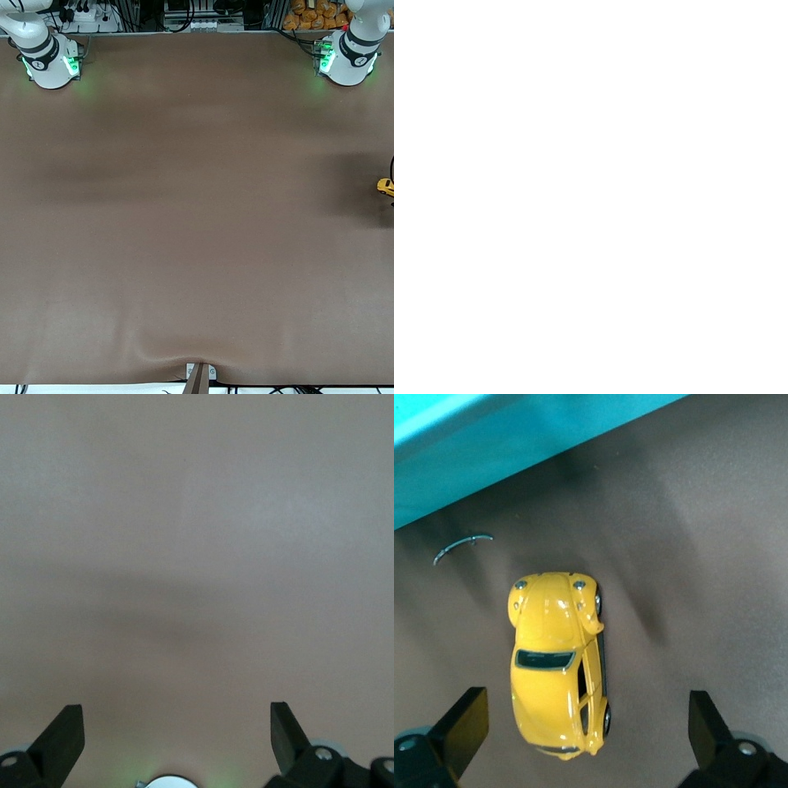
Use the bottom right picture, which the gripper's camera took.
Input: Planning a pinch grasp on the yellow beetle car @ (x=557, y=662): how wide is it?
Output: 5.0 cm
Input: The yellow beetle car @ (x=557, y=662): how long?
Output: 10.0 cm
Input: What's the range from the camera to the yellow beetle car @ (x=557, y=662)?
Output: 16.7 cm
